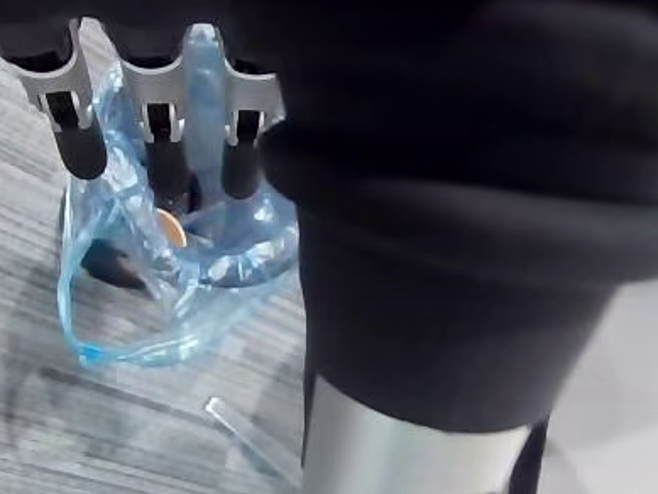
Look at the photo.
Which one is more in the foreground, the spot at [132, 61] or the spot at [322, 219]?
spot at [322, 219]
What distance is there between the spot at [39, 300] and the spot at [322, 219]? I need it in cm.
57.4
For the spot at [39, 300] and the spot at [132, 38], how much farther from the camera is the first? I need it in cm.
43.2
